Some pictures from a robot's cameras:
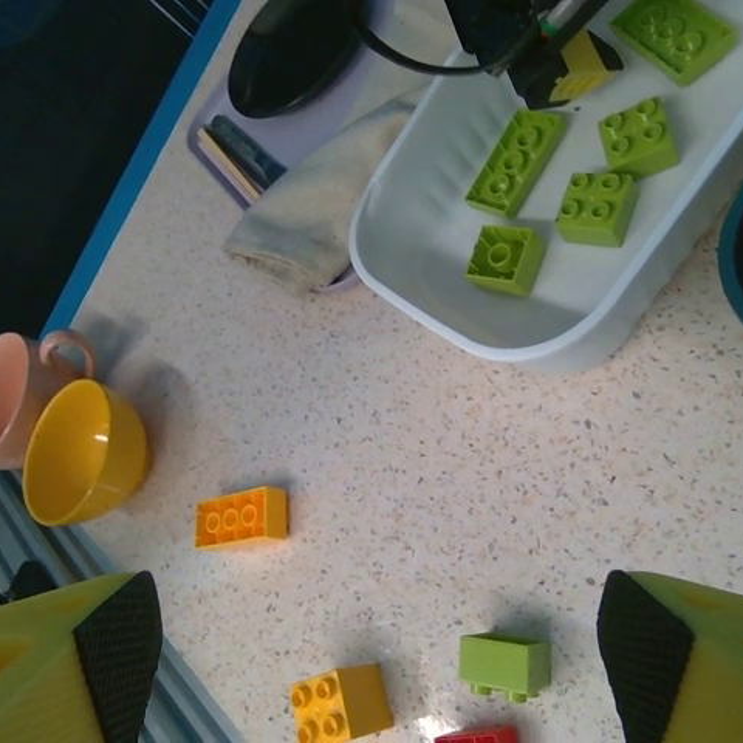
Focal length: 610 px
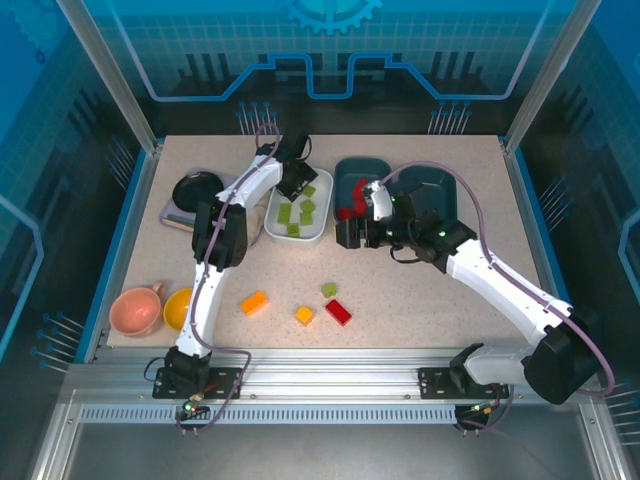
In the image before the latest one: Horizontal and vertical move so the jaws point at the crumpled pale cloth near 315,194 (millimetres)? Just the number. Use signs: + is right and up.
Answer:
(-40, +3)
